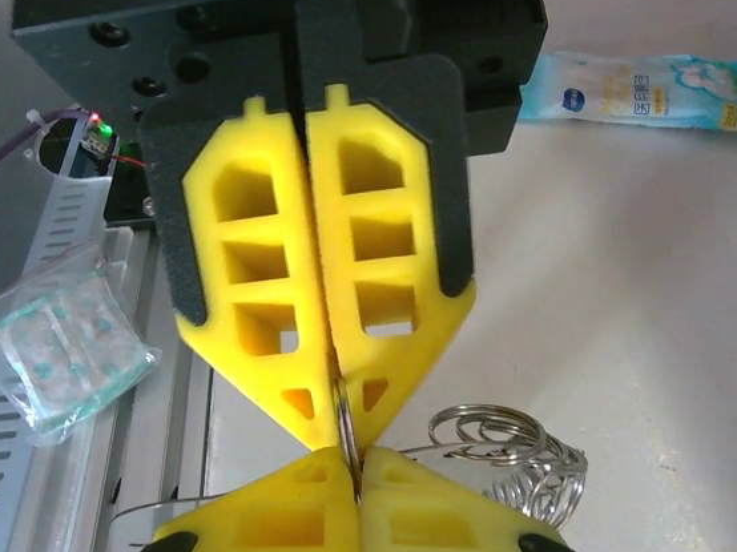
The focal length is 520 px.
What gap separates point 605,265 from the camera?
0.324 metres

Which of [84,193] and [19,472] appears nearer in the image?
[19,472]

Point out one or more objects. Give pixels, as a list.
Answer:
- silvery wire-loop keyring (503, 438)

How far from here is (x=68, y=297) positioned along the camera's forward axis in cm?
30.6

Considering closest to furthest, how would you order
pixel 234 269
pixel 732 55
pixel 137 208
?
pixel 234 269
pixel 137 208
pixel 732 55

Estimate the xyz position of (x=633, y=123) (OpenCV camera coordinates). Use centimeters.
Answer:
(19.3, -11.1, 38.7)

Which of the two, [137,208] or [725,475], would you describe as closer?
[725,475]

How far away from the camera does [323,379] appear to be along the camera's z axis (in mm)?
91

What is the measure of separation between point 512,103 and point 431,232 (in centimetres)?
5.9

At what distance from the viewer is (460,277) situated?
0.090 m

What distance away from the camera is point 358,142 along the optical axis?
0.294 feet

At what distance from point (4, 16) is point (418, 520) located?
2.117 ft

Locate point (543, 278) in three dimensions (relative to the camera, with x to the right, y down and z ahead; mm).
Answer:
(106, 2, 319)

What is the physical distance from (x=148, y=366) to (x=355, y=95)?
234mm

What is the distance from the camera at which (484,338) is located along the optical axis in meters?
0.297

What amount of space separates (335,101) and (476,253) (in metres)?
0.255

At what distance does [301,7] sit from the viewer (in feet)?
0.294

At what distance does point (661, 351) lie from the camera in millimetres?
290
